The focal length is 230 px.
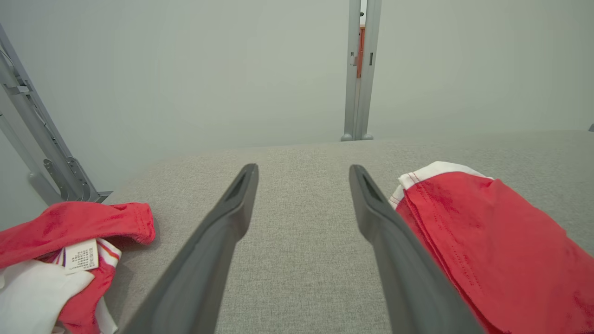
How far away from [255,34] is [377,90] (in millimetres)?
395

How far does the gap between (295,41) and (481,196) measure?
0.592 m

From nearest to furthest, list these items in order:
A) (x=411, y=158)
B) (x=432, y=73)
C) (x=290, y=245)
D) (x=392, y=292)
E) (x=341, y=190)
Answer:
(x=392, y=292)
(x=290, y=245)
(x=341, y=190)
(x=411, y=158)
(x=432, y=73)

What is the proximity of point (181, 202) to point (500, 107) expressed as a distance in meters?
0.960

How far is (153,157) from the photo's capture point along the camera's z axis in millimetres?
800

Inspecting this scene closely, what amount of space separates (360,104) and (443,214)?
57.5 cm

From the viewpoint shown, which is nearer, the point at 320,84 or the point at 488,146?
the point at 488,146

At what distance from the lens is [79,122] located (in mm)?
721

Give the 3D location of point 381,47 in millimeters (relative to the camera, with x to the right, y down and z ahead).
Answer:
(241, -319, 638)

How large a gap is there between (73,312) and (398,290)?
0.250 m

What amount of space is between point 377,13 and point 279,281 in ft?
2.222

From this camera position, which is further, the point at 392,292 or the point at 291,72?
the point at 291,72

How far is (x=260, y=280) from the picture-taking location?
219 millimetres

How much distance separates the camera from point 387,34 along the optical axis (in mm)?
622

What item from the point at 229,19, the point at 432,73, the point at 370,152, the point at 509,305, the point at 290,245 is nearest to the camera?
the point at 509,305

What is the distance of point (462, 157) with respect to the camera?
379mm

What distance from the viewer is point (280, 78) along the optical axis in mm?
683

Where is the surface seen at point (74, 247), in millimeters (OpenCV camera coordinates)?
(-219, 88, 213)

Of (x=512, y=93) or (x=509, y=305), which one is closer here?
(x=509, y=305)

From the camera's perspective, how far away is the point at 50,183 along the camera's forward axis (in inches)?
29.89

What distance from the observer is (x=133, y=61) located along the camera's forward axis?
64.0 centimetres

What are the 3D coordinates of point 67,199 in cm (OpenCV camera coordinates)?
(-86.9, 15.2, 81.8)

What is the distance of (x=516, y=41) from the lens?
628 mm
